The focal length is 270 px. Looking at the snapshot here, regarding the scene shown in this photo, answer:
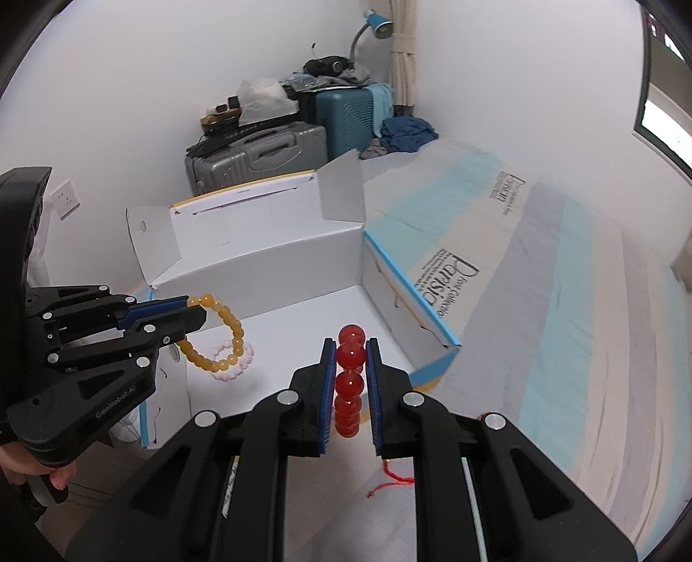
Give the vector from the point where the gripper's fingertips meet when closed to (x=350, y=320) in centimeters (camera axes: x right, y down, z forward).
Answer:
(-0.6, 2.6, 29.1)

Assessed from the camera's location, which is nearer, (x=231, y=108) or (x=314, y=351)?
(x=314, y=351)

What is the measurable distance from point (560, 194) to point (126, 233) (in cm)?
160.0

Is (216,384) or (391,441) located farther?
(216,384)

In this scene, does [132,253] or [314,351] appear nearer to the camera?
[314,351]

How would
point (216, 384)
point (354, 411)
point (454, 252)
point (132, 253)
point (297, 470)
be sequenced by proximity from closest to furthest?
point (354, 411)
point (297, 470)
point (216, 384)
point (454, 252)
point (132, 253)

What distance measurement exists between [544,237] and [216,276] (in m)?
0.820

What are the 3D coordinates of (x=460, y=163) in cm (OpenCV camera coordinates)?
(40.5, -44.2, 87.7)

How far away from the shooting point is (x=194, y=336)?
38.0 cm

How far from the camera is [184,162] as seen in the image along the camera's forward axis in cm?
70.8

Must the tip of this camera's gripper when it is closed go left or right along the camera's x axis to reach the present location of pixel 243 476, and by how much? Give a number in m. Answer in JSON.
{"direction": "left", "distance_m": 0.025}

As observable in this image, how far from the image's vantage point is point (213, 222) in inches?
20.02

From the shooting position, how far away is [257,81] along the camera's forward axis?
61.6 cm

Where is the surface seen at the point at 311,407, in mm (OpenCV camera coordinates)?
(-13, 38, 74)

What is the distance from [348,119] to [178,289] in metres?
0.820

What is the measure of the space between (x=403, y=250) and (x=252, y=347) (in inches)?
14.18

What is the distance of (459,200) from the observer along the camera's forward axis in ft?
2.391

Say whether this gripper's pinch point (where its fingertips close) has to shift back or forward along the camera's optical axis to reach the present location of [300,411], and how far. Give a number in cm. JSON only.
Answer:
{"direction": "back", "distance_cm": 5.7}

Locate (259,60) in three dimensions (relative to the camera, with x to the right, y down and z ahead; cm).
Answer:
(-34.3, -81.2, 68.4)

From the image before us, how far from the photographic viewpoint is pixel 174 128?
619mm

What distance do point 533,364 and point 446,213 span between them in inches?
17.91

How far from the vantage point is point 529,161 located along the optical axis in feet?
2.750

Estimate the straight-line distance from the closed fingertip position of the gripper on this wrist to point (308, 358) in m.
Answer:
0.260

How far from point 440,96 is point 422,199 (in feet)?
2.079

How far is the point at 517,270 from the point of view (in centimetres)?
53.2

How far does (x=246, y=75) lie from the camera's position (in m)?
0.689

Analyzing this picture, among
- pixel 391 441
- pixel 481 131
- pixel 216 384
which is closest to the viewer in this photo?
pixel 391 441
